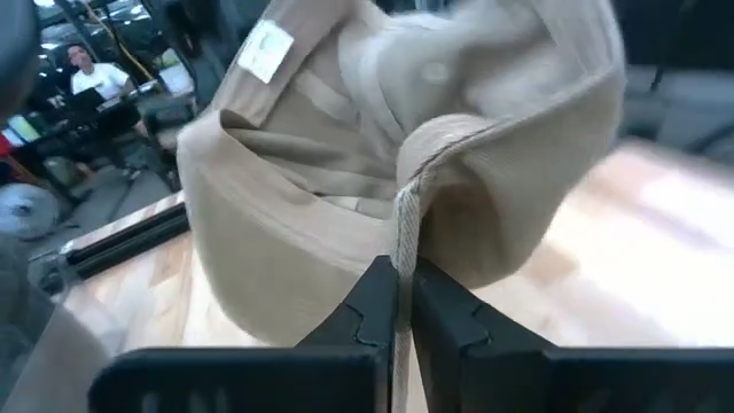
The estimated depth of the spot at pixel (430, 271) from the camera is 0.09 metres.
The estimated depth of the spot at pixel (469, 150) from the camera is 0.10 metres.
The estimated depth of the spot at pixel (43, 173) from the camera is 3.48 metres.
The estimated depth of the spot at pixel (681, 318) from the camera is 0.22 metres.
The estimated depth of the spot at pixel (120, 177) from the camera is 3.97 metres.
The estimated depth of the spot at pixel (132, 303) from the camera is 0.45 metres.
